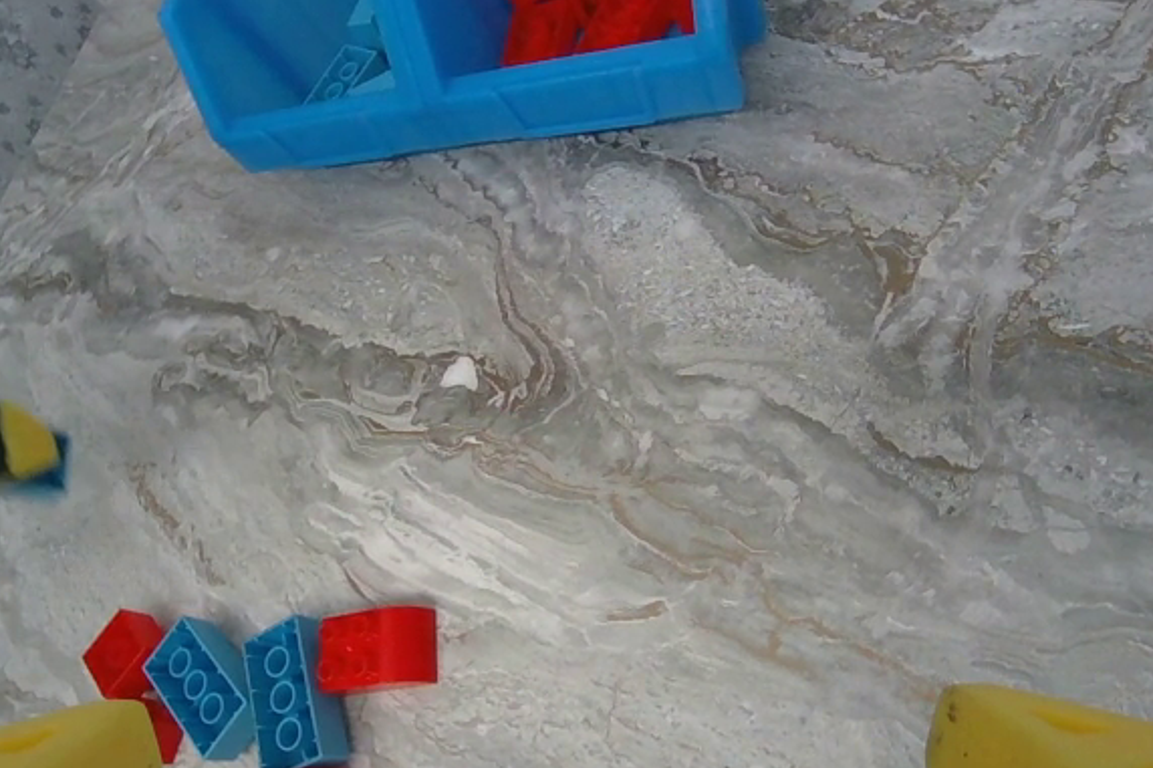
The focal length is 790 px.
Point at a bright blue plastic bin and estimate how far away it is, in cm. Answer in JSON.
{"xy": [252, 17], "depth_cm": 46.7}
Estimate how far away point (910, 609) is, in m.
0.268
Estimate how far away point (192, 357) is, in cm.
48.2
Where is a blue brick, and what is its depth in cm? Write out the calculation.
Location: (194, 668)
Edge pixels: (173, 712), (243, 664)
Apparent span = √((243 - 173)² + (712 - 664)²) = 85 px
Physical span ≈ 3.8 cm
Distance from the camera = focal length · physical span / apparent span = 790 · 3.8 / 85 = 35.3 cm
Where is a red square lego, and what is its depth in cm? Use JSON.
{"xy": [132, 637], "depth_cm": 38.3}
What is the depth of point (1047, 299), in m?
0.286
